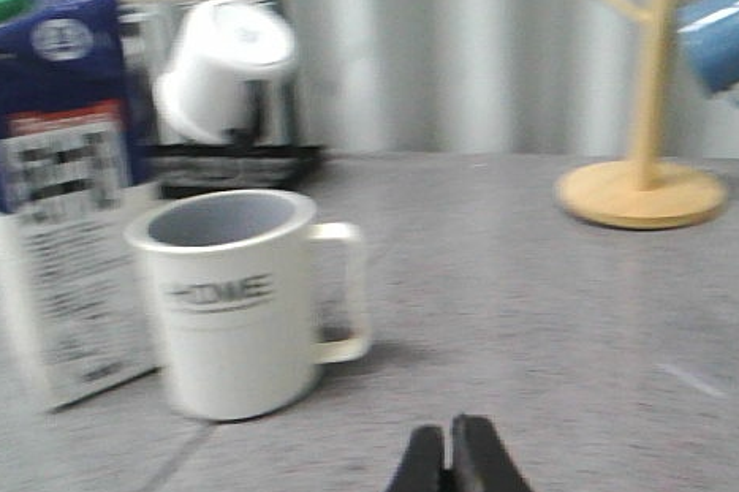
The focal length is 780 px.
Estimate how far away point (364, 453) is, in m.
0.36
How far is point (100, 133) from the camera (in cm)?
37.6
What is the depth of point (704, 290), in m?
0.49
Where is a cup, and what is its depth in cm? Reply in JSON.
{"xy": [222, 257], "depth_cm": 35.0}
